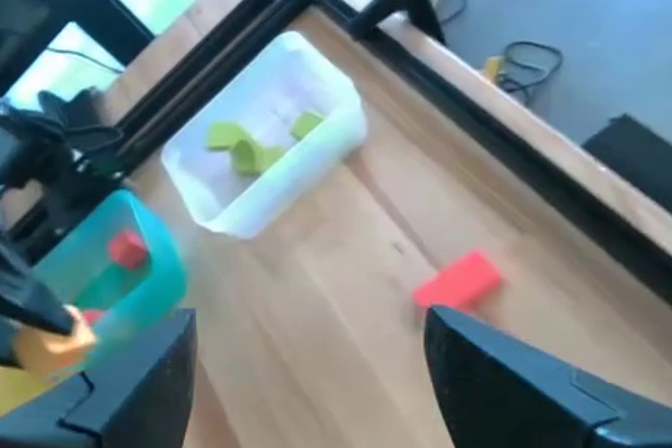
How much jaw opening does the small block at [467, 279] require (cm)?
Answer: That'd be about 3.3 cm.
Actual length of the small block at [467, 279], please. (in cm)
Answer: I'd put the small block at [467, 279] at 5.8 cm.
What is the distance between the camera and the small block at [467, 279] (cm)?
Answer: It's roughly 37.9 cm from the lens.
